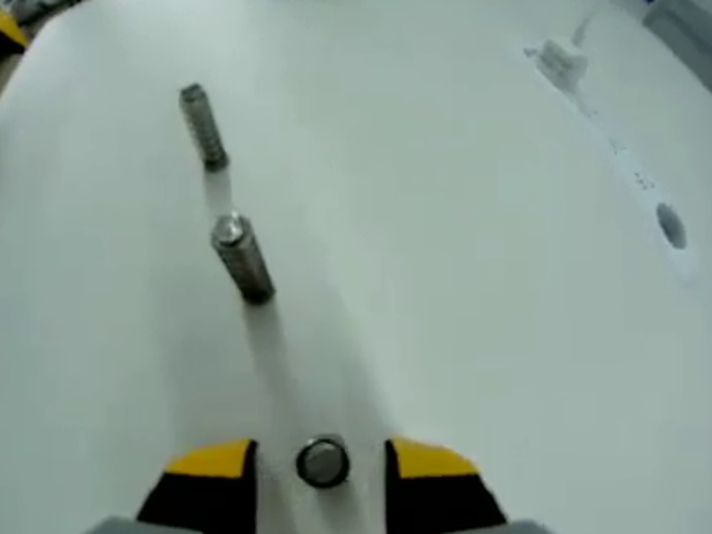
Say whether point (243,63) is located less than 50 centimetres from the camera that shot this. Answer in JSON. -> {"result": true}
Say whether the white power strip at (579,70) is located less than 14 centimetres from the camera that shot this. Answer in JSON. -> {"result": false}
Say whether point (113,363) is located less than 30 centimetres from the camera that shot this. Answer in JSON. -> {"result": true}
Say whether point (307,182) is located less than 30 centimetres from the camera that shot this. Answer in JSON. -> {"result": true}
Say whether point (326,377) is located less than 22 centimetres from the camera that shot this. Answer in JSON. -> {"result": true}
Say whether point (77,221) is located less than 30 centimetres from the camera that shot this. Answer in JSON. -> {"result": true}
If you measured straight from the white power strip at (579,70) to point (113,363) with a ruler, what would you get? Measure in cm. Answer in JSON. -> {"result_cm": 40.0}
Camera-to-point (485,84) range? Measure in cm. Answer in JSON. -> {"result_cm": 25.4}
